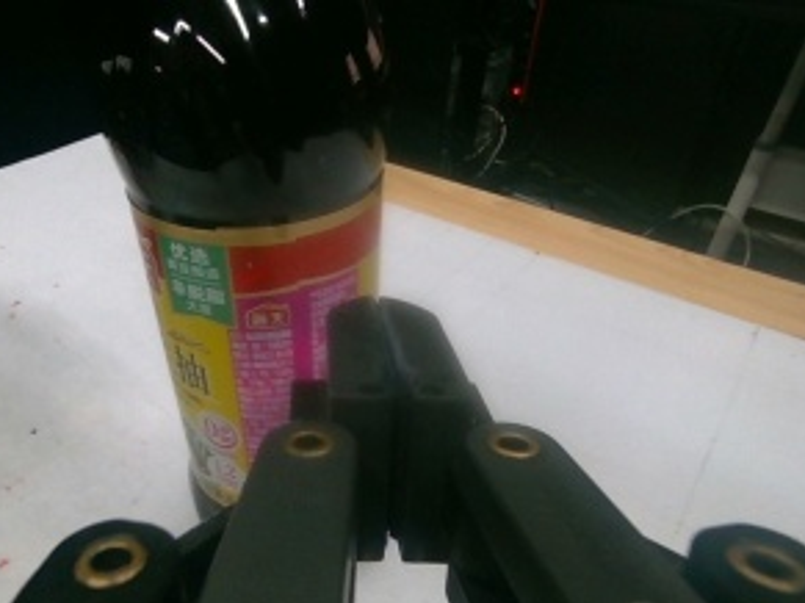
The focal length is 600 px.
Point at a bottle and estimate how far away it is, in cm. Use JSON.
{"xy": [244, 78], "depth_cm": 10.7}
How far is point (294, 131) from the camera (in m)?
0.11
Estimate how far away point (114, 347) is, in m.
0.30
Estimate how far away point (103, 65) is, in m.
0.12
